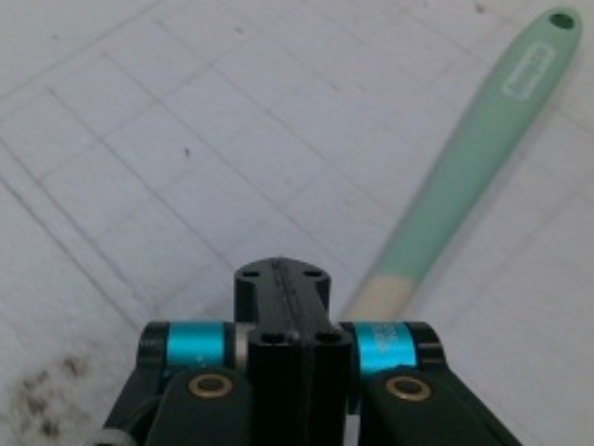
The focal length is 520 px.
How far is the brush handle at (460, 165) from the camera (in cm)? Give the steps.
Real span ≈ 1.4 cm
Edges: (441, 152), (487, 183)
Span in pixels = √((487 - 441)² + (183 - 152)²) = 55 px
Distance = focal length · real span / span in pixels = 520 · 1.4 / 55 = 13.2 cm
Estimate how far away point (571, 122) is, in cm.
14.2
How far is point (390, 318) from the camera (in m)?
0.120
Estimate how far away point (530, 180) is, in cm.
13.5
